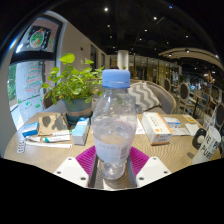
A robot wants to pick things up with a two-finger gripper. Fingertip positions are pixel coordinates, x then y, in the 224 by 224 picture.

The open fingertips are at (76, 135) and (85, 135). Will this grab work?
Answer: No

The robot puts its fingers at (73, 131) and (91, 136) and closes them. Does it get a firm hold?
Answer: Yes

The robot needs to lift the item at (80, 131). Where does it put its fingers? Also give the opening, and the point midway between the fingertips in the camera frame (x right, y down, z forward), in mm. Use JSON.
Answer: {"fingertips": [[70, 133], [93, 133]], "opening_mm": 86, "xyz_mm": [-110, 80, 292]}

